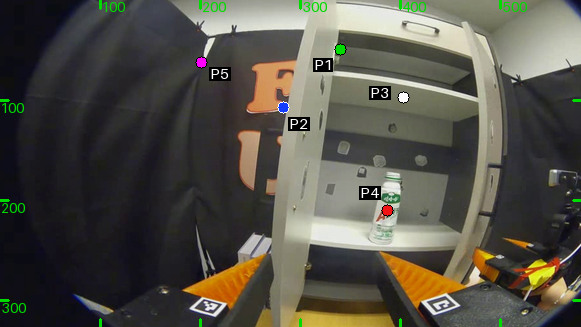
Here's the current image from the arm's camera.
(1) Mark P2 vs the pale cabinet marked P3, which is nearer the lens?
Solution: The pale cabinet marked P3
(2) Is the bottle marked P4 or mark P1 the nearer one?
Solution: The bottle marked P4
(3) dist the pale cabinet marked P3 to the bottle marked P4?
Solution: Around 14.3 inches
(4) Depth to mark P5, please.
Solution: Around 37.6 inches
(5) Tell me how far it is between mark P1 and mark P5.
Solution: Around 31.6 inches
